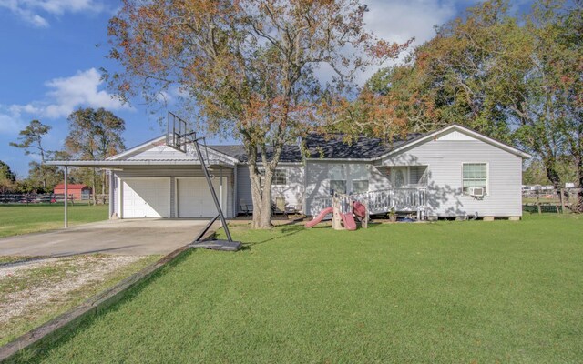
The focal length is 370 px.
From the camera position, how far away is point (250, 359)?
3.18 metres

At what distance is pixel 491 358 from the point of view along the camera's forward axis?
10.6 feet

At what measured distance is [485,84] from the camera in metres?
21.6

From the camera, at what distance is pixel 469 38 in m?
22.7

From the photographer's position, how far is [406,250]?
8.70 metres

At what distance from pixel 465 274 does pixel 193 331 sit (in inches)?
184

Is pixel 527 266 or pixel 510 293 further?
pixel 527 266

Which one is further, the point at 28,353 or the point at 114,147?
the point at 114,147

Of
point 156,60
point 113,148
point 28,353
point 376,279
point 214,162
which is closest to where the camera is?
point 28,353

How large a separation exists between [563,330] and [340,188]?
14.4 metres

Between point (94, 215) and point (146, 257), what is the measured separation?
17.0m

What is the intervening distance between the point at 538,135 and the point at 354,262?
17.6 metres

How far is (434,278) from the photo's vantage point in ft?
19.6

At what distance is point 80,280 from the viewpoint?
6.04 meters

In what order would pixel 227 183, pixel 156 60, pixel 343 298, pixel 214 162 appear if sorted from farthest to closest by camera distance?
1. pixel 227 183
2. pixel 214 162
3. pixel 156 60
4. pixel 343 298

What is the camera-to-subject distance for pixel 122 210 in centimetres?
1892

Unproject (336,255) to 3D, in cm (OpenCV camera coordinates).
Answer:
(100, 163, 816)

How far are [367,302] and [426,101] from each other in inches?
788

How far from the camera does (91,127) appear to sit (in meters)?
42.8

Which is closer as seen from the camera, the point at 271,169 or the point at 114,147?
the point at 271,169

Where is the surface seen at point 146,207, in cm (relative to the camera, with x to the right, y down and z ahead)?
(-754, 135, 1905)

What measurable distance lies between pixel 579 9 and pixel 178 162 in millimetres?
21896

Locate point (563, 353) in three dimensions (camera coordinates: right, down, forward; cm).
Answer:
(246, 155, 332)
